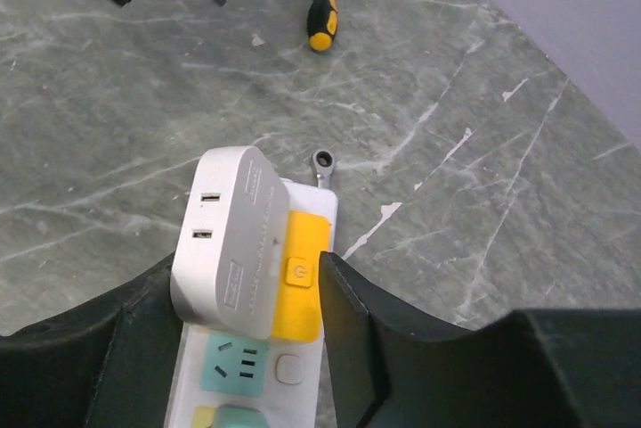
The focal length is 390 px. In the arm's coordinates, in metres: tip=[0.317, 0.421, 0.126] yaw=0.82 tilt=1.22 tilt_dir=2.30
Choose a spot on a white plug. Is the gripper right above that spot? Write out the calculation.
White plug: at (233, 232)
Where the gripper would land: (222, 296)
Gap right in the picture ≈ -0.012 m, after correcting for the viewing angle (in raw pixels, the point is right of the landing spot)
Gap up in the picture ≈ 0.004 m
Picture right, in the arm's axes = (cos(yaw), sin(yaw)) = (cos(0.82), sin(0.82)) = (0.682, 0.731)
Picture up, in the arm's axes = (-sin(yaw), cos(yaw)) = (-0.731, 0.682)
Move = gap right × picture right + gap up × picture up = -0.012 × (0.682, 0.731) + 0.004 × (-0.731, 0.682) = (-0.011, -0.006) m
Target = tip + move = (0.317, 0.421) + (-0.011, -0.006) = (0.306, 0.415) m
Distance to move = √((-0.011)² + (-0.006)²) = 0.013 m
Lined up (within 0.02 m)? 0.013 < 0.02, so yes
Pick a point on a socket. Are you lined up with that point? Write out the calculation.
Socket: at (236, 354)
Where the gripper would land: (222, 296)
Gap right in the picture ≈ 0.005 m
Gap up in the picture ≈ -0.035 m
Picture right, in the arm's axes = (cos(yaw), sin(yaw)) = (cos(0.82), sin(0.82)) = (0.682, 0.731)
Picture up, in the arm's axes = (-sin(yaw), cos(yaw)) = (-0.731, 0.682)
Move = gap right × picture right + gap up × picture up = 0.005 × (0.682, 0.731) + (-0.035) × (-0.731, 0.682) = (0.029, -0.020) m
Target = tip + move = (0.317, 0.421) + (0.029, -0.020) = (0.346, 0.401) m
Distance to move = √(0.029² + (-0.020)²) = 0.035 m
Lined up (within 0.02 m)? 0.035 ≥ 0.02, so no
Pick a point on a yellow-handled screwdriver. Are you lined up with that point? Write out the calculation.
Yellow-handled screwdriver: at (317, 37)
Where the gripper would land: (222, 296)
Gap right in the picture ≈ 0.065 m
Gap up in the picture ≈ 0.209 m
Picture right, in the arm's axes = (cos(yaw), sin(yaw)) = (cos(0.82), sin(0.82)) = (0.682, 0.731)
Picture up, in the arm's axes = (-sin(yaw), cos(yaw)) = (-0.731, 0.682)
Move = gap right × picture right + gap up × picture up = 0.065 × (0.682, 0.731) + 0.209 × (-0.731, 0.682) = (-0.108, 0.190) m
Target = tip + move = (0.317, 0.421) + (-0.108, 0.190) = (0.209, 0.611) m
Distance to move = √((-0.108)² + 0.190²) = 0.219 m
Lined up (within 0.02 m)? 0.219 ≥ 0.02, so no
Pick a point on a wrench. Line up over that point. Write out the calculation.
Wrench: at (322, 160)
Where the gripper would land: (222, 296)
Gap right in the picture ≈ 0.073 m
Gap up in the picture ≈ 0.108 m
Picture right, in the arm's axes = (cos(yaw), sin(yaw)) = (cos(0.82), sin(0.82)) = (0.682, 0.731)
Picture up, in the arm's axes = (-sin(yaw), cos(yaw)) = (-0.731, 0.682)
Move = gap right × picture right + gap up × picture up = 0.073 × (0.682, 0.731) + 0.108 × (-0.731, 0.682) = (-0.029, 0.127) m
Target = tip + move = (0.317, 0.421) + (-0.029, 0.127) = (0.288, 0.548) m
Distance to move = √((-0.029)² + 0.127²) = 0.130 m
Lined up already (within 0.02 m)? 0.130 ≥ 0.02, so no
